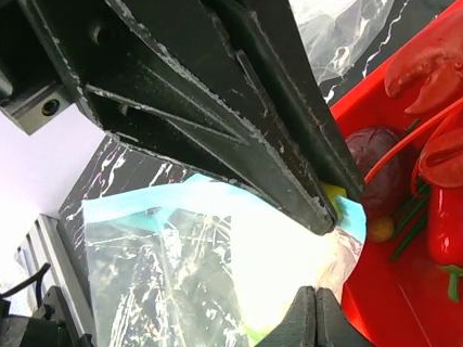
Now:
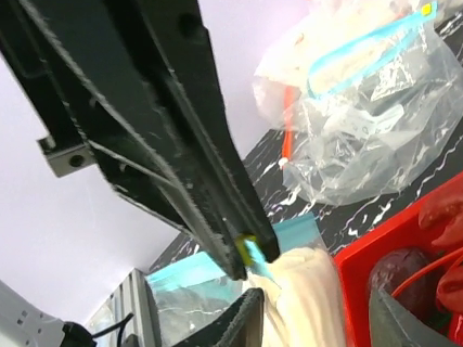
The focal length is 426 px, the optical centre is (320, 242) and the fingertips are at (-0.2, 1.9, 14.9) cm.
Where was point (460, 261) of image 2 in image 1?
[441, 129]
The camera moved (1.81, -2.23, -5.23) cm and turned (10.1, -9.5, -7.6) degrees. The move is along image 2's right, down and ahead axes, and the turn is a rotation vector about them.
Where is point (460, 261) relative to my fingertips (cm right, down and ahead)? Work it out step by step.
Same point in image 1: (441, 129)
Lens distortion: small
With the camera's turn undone = (441, 129) rotated by (-10.1, 9.5, 7.6) degrees = (527, 224)
Disparity in x = 527 − 460 = 67 px
Pixels from centre = 527 − 320 = 207 px
Depth = (focal length × move right − pixels from centre × move ahead) / disparity = (426 × 1.81 − 207 × (-5.23)) / 67 = (771.06 − (-1082.61)) / 67 = 1853.67 / 67 = 27.7 cm
Right of the camera = (x − centre x) × depth / focal length = (460 − 320) × 27.7 / 426 = 9.1 cm
Down from the camera = (y − centre y) × depth / focal length = (261 − 242) × 27.7 / 426 = 1.2 cm
Offset = (right, down, depth) − fingertips = (9.1, 1.2, 27.7) − (-0.2, 1.9, 14.9) = (9.3, -0.7, 12.8) cm
If I closed now, would that point be between the fingertips? no
